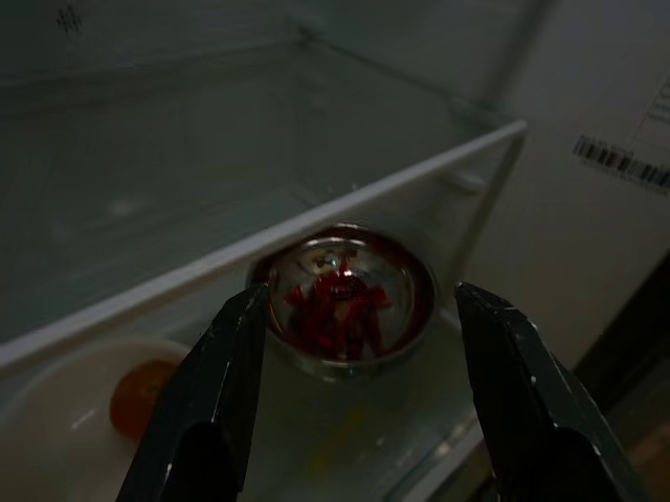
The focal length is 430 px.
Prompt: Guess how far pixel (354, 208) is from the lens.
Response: approximately 24.0 cm

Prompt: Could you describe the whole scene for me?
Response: This is a dim view into what looks like the inside of a refrigerator, with two dark gripper fingers in the foreground. Below a clear shelf with a pale edge sit a shiny metal bowl holding red pieces and, to the left, a white dish with a round orange-red item that looks like a tomato. A barcode label is visible on the pale surface at the right.

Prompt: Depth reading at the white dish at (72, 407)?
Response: approximately 31.4 cm

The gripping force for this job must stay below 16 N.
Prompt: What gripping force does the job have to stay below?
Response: 16 N

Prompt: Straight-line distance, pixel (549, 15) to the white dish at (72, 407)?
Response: approximately 43.8 cm

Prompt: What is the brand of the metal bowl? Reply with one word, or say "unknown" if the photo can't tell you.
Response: Unknown

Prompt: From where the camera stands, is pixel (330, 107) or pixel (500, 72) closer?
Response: pixel (500, 72)

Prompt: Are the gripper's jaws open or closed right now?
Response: They are open

